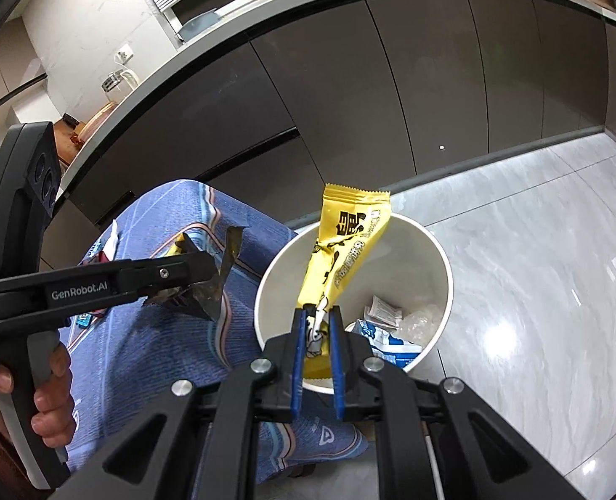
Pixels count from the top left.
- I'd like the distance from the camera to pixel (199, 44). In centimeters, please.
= 49
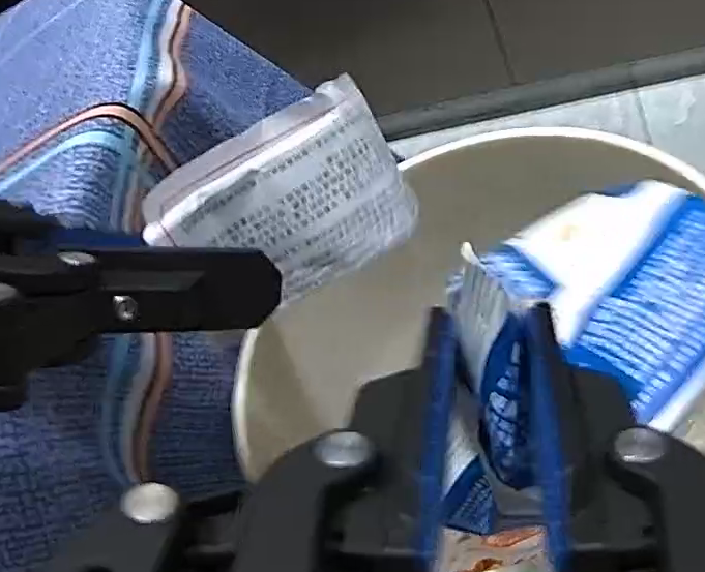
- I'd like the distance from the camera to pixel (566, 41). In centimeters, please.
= 80
